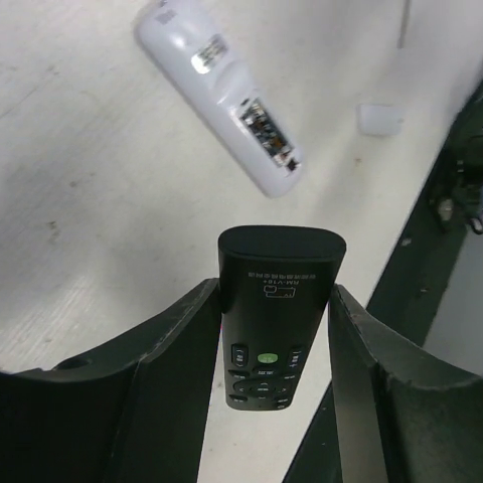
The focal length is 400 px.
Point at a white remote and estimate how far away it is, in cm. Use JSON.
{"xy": [178, 32], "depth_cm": 21.8}
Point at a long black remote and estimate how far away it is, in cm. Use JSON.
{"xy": [279, 271], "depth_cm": 12.1}
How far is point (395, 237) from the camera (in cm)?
42.5
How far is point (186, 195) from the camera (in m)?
0.251
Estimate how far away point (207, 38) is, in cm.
22.9
